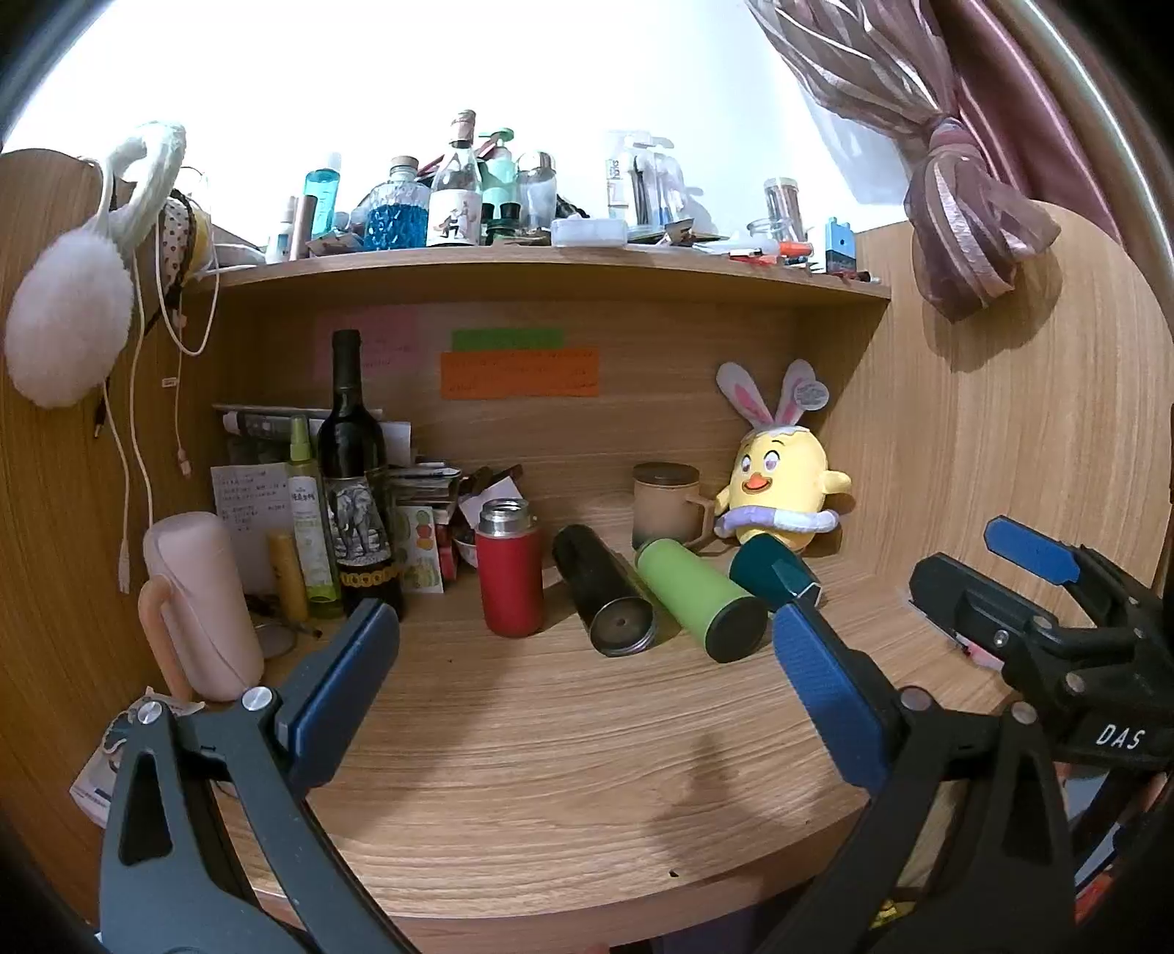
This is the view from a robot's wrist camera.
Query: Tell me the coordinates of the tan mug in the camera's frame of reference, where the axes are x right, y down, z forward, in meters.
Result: (0.106, 0.041, 0.565)
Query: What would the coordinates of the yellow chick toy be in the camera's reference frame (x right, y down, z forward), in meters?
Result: (0.248, 0.008, 0.542)
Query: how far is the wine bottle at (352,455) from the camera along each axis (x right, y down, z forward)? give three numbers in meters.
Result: (-0.214, -0.019, 0.373)
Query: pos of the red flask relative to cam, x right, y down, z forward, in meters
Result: (-0.070, 0.052, 0.392)
